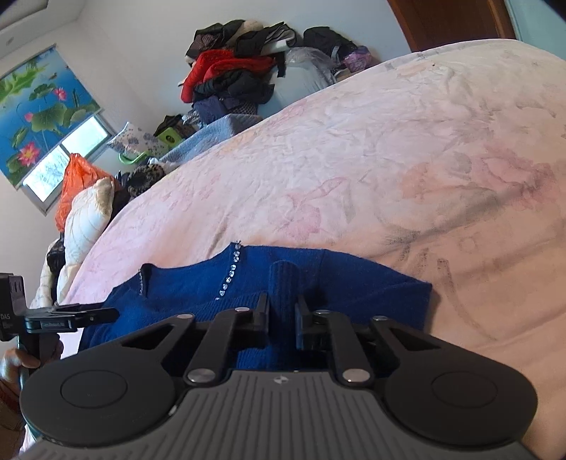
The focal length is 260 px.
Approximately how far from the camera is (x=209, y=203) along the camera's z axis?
0.390 m

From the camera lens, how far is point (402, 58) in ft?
1.206

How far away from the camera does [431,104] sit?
240 millimetres

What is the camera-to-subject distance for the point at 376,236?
17.8 cm

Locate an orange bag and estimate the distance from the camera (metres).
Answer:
[78, 184], 0.966 metres

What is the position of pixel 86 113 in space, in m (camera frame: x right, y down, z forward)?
(-1.973, -1.250, 1.910)

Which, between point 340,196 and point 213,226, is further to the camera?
point 213,226

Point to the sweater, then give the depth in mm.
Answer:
(283, 283), 129 mm

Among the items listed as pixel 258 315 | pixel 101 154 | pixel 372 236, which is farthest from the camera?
pixel 101 154

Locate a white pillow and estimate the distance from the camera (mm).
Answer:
[88,216], 756 mm

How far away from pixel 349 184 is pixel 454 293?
0.143 meters

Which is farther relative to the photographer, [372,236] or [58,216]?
[58,216]

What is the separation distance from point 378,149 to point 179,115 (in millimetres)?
2876

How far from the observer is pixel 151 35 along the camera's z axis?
1805 millimetres

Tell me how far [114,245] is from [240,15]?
6.947 ft

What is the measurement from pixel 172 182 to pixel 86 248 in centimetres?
48.5

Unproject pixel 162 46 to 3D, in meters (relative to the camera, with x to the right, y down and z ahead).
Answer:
(-1.159, -1.874, 1.897)

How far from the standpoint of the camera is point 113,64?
2078 mm

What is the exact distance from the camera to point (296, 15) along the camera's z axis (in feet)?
5.004

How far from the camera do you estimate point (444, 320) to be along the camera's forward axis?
11.3cm
